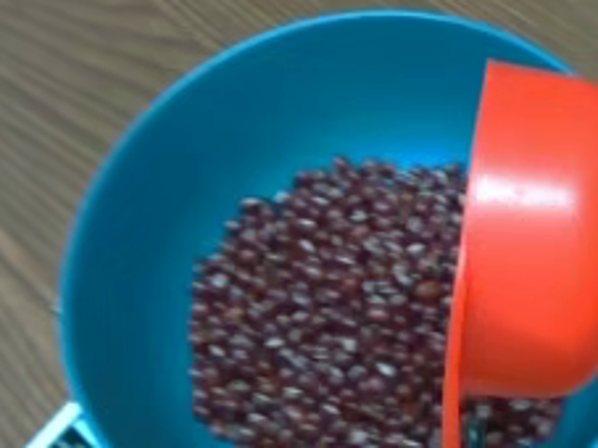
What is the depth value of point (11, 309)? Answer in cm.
about 37 centimetres
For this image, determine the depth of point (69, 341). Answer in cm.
about 25 centimetres
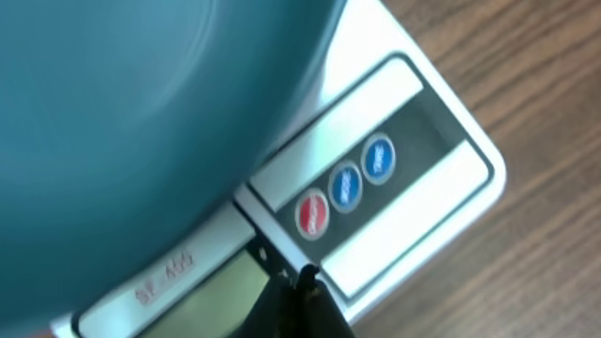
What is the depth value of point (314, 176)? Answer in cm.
about 15 centimetres
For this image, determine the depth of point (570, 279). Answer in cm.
about 17 centimetres
